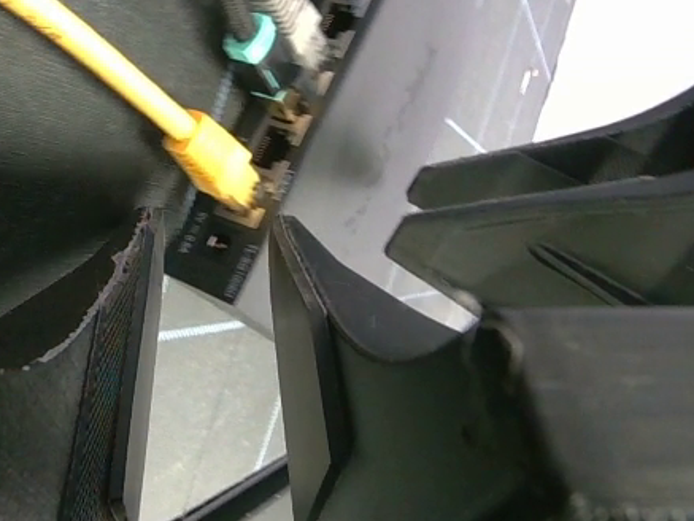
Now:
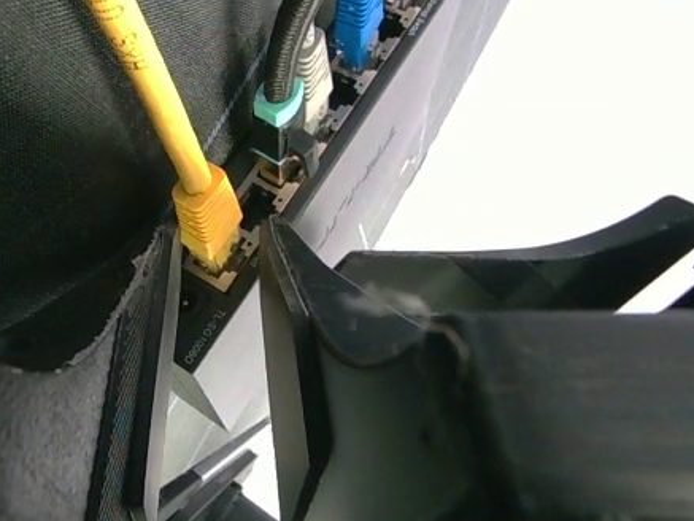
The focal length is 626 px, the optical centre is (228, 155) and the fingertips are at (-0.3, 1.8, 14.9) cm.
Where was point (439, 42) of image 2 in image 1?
out of view
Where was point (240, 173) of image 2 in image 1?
[255, 120]
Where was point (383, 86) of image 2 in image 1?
[381, 2]
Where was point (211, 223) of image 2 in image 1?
[213, 165]
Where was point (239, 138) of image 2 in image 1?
[243, 88]
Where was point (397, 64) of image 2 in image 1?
out of view
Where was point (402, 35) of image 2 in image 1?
out of view
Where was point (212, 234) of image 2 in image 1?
[218, 175]
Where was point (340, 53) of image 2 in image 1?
out of view
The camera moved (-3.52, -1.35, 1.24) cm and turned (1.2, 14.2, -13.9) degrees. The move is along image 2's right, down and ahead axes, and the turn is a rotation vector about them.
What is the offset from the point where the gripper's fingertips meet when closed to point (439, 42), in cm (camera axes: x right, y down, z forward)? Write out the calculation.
In image 1: out of view, so can't triangulate
Estimated depth ~ 21.7 cm
Right of the camera = (x - centre x) * depth / focal length = (439 - 228) * 21.7 / 626 = 7.3 cm
Down from the camera = (y - centre y) * depth / focal length = (42 - 155) * 21.7 / 626 = -3.9 cm
Offset = (right, down, depth) - fingertips = (7.3, -3.9, 21.7) - (-0.3, 1.8, 14.9) = (7.6, -5.7, 6.8) cm
If I closed now, would that point be between the fingertips? no
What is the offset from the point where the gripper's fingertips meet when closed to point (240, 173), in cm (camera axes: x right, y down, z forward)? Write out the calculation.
In image 1: (255, 120)
Lens distortion: small
Corrected for the turn = (255, 120) rotated by (-1.2, -14.2, 13.9) degrees = (106, 121)
Parallax in x = 106 - 240 = -134 px
Pixels from centre = 106 - 228 = -122 px
Depth = (focal length * move right - pixels from centre * move ahead) / parallax = (626 * (-3.52) - (-122) * 1.24) / (-134) = (-2203.52 - (-151.28)) / (-134) = -2052.24 / (-134) = 15.3 cm
Right of the camera = (x - centre x) * depth / focal length = (240 - 228) * 15.3 / 626 = 0.3 cm
Down from the camera = (y - centre y) * depth / focal length = (173 - 155) * 15.3 / 626 = 0.4 cm
Offset = (right, down, depth) - fingertips = (0.3, 0.4, 15.3) - (-0.3, 1.8, 14.9) = (0.6, -1.4, 0.4) cm
If I closed now, would that point be between the fingertips? maybe
